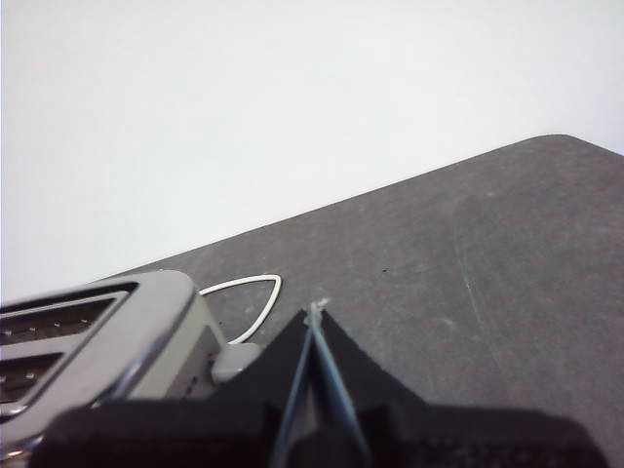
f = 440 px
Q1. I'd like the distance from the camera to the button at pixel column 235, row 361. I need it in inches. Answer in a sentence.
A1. The distance between the lens and the button at pixel column 235, row 361 is 10.9 in.

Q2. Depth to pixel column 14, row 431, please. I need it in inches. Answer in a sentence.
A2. In camera coordinates, pixel column 14, row 431 has a depth of 8.0 in.

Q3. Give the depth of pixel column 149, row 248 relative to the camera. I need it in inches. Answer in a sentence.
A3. The scene depth at pixel column 149, row 248 is 32.5 in.

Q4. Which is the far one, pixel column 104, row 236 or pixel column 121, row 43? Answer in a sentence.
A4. Between pixel column 104, row 236 and pixel column 121, row 43, the one lying at greater depth is pixel column 104, row 236.

